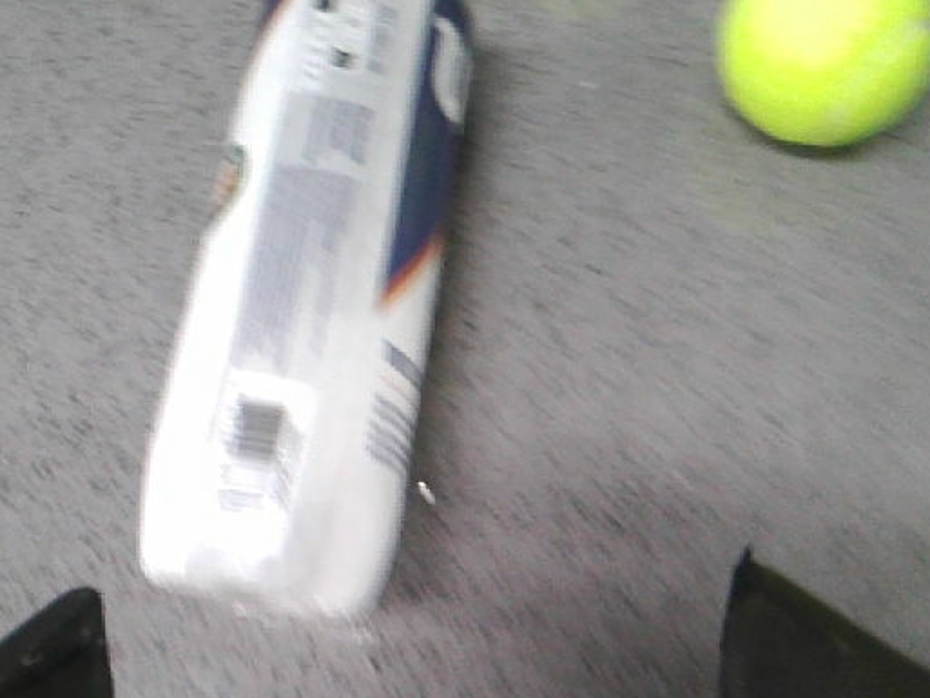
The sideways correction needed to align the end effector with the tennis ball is 5.2 inches right.
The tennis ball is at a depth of 11.4 inches.
